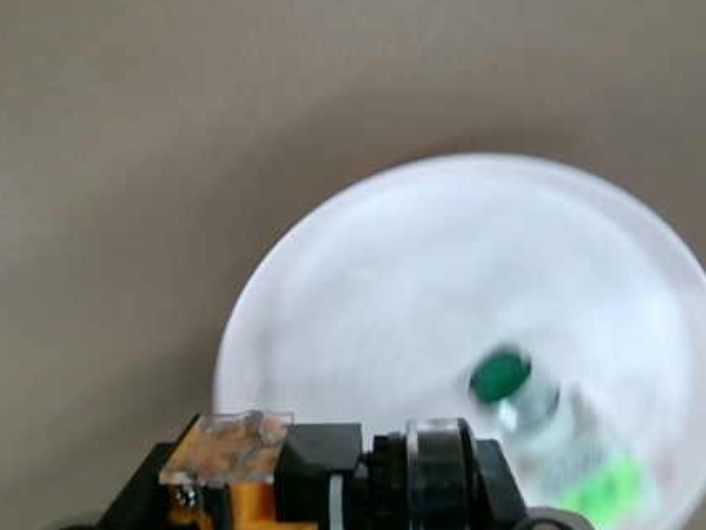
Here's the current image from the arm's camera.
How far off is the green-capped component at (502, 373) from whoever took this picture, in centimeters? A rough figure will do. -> 23 centimeters
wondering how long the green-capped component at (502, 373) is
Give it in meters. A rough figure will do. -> 0.02 meters
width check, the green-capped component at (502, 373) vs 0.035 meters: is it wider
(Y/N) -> N
